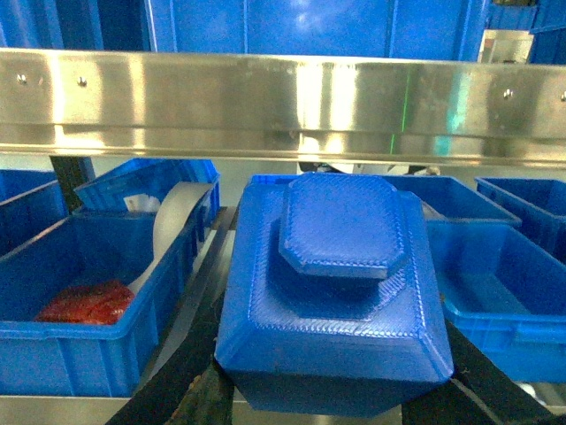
[request] Compute the norm of the vector from the point at (x=19, y=258) to the point at (x=336, y=204).
Options: 0.938 m | 1.496 m
[reply] 0.938 m
[request] Depth to the point at (x=284, y=405), please.
Options: 0.016 m | 0.172 m | 0.036 m | 0.078 m
[reply] 0.078 m
[request] Is the point at (x=36, y=239) nearer than 0.46 m to the camera or not?
Options: Yes | No
[reply] No
[request] If I'm looking through this camera, how far away is the point at (x=179, y=358)?
Options: 0.113 m | 0.067 m
[reply] 0.067 m
[request] Compute the depth of the point at (x=336, y=204) in camera coordinates.
Options: 0.026 m | 0.042 m | 0.068 m
[reply] 0.068 m
